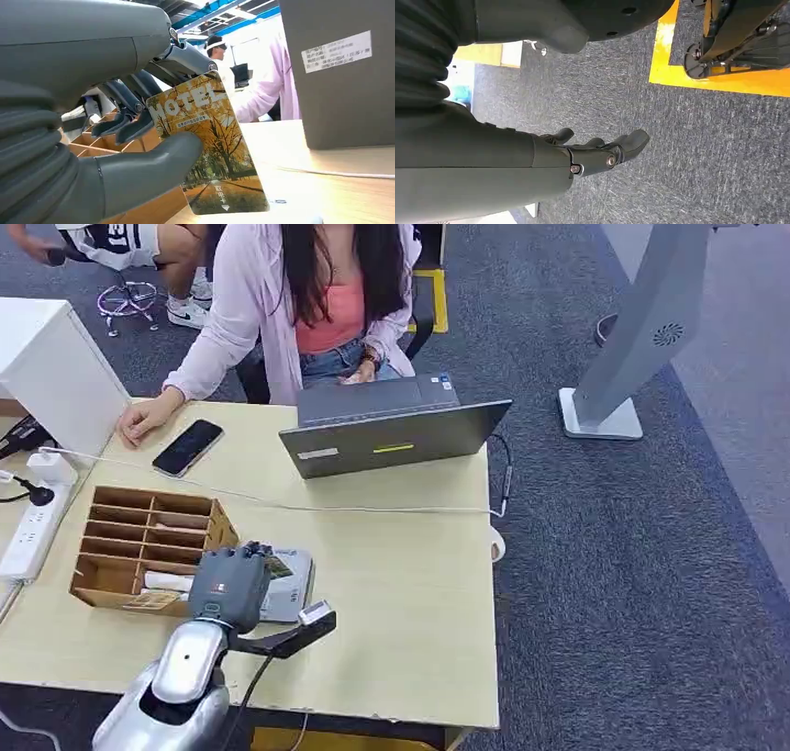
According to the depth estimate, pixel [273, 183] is 25.8 centimeters from the camera.
